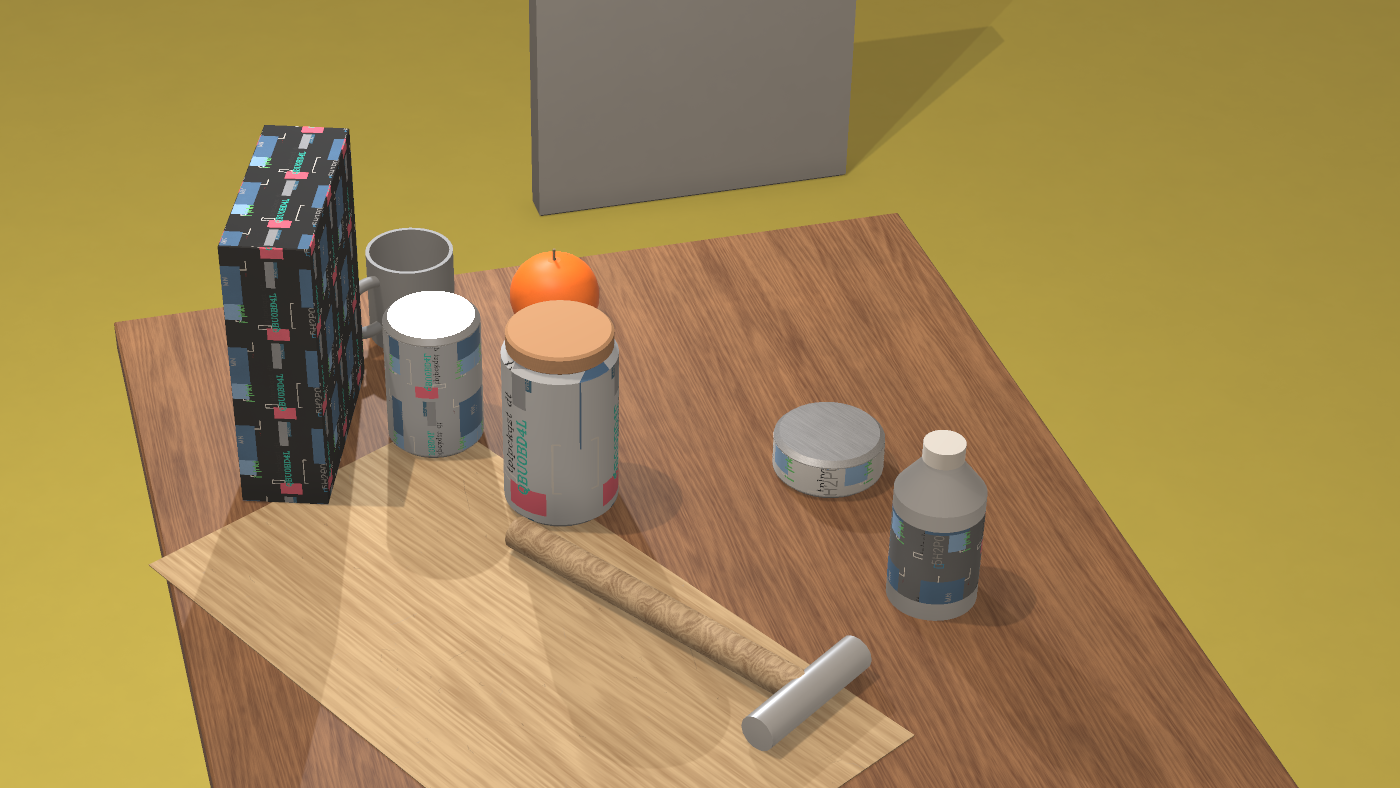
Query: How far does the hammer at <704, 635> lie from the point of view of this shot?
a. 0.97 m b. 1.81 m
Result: b
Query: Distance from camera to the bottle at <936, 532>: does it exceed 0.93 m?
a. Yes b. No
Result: a
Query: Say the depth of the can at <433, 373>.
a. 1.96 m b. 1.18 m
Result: a
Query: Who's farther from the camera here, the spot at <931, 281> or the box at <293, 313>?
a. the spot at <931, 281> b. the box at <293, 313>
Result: a
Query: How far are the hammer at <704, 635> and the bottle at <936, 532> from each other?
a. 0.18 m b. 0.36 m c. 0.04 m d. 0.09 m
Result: a
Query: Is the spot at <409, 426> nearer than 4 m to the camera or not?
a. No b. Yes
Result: b
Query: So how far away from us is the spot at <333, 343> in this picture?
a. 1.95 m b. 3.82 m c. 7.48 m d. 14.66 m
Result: a
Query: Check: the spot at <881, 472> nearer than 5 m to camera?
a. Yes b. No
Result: a
